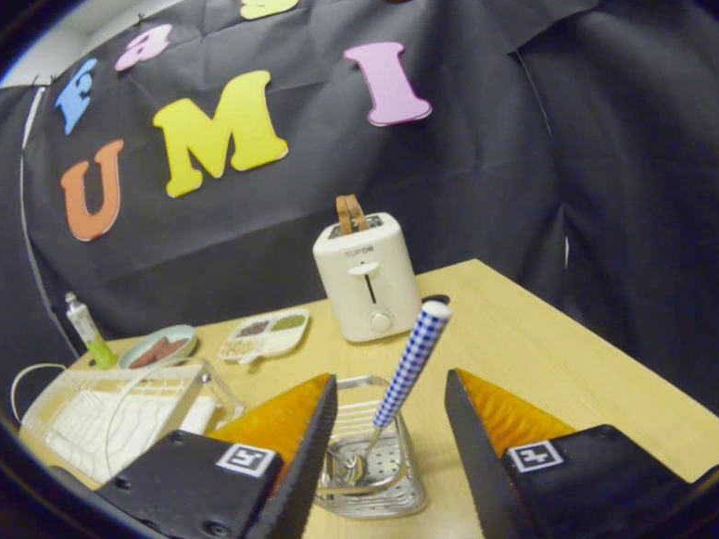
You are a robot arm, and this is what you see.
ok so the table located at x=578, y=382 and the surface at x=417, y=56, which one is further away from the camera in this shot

The surface at x=417, y=56

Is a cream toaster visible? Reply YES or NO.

YES

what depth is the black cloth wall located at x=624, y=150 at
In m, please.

0.390 m

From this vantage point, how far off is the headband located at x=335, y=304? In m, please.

Not in view

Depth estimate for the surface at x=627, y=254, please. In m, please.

0.486 m

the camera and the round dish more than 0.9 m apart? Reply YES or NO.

NO

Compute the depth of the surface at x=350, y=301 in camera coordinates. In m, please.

0.394 m

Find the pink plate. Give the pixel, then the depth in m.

Pink plate not found

